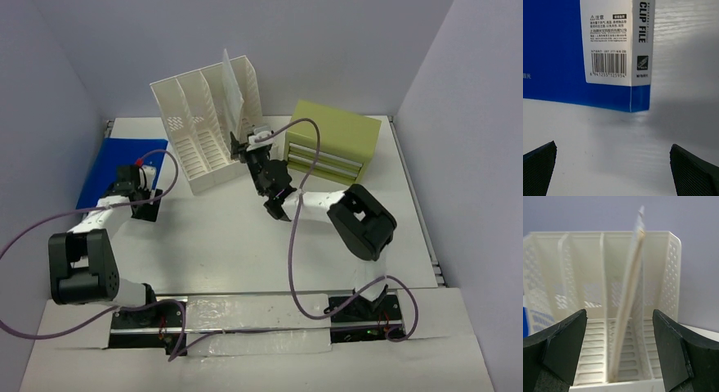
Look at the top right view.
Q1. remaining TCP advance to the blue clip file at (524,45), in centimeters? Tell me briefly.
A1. 9.0 cm more.

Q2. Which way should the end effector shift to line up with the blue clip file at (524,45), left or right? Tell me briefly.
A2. Left, that's it.

